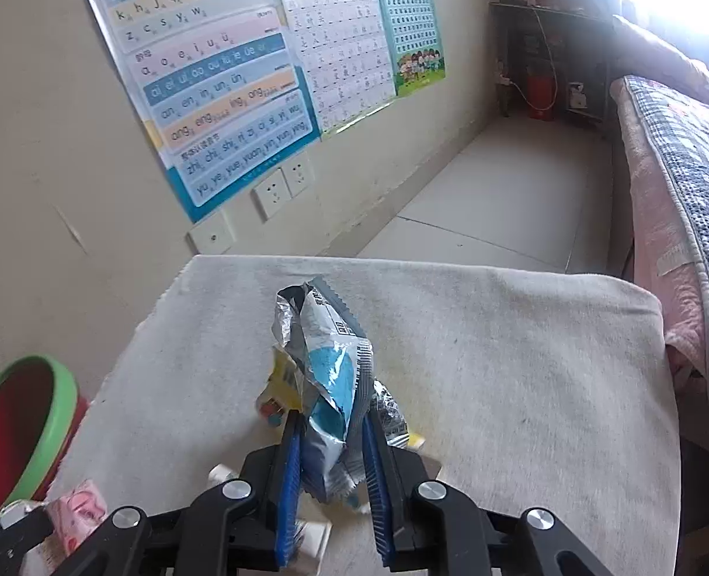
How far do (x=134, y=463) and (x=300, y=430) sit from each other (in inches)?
9.54

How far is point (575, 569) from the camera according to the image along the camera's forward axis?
4.2 cm

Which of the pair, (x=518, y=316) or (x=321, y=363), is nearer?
(x=321, y=363)

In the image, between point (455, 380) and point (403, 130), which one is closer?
point (455, 380)

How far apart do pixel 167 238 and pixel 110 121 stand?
0.819ft

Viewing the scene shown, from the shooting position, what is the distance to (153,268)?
58.5cm

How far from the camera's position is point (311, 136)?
80.9 centimetres

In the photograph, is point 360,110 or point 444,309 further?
point 360,110

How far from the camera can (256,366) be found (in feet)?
0.96

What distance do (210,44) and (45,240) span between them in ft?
1.47

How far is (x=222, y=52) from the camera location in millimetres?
542

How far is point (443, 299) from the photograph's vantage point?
312mm

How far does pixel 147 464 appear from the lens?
0.24 metres

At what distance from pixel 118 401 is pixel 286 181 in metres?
0.62

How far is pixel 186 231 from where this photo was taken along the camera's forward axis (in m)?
0.62

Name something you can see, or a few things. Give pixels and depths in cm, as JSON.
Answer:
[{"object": "blue wrapper", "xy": [330, 386], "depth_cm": 10.7}, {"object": "large blue-bordered paper wall chart", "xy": [208, 88], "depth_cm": 55.3}]

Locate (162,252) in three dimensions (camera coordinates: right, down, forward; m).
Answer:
(-0.351, -0.074, 0.592)

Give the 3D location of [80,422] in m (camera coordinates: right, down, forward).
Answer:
(-0.283, 0.130, 0.271)
